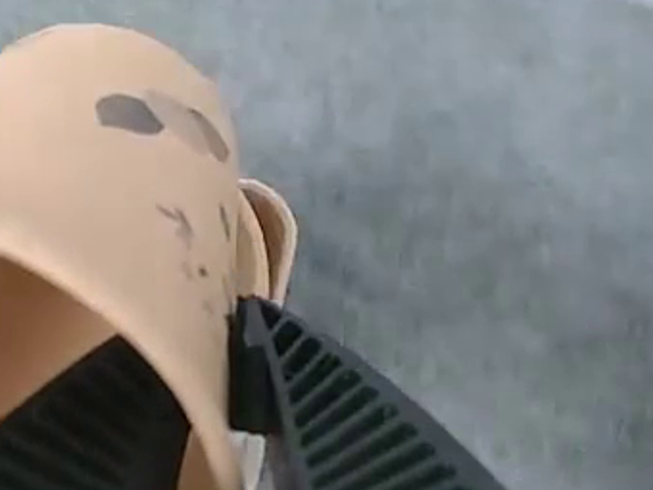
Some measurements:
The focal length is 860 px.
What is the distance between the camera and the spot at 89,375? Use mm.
108 millimetres

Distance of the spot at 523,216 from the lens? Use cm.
41.4 centimetres

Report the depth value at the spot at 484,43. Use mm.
454 millimetres

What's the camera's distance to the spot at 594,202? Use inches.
16.4 inches

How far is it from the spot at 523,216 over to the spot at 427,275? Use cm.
5.7 centimetres

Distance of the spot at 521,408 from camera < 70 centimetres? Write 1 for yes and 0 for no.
1

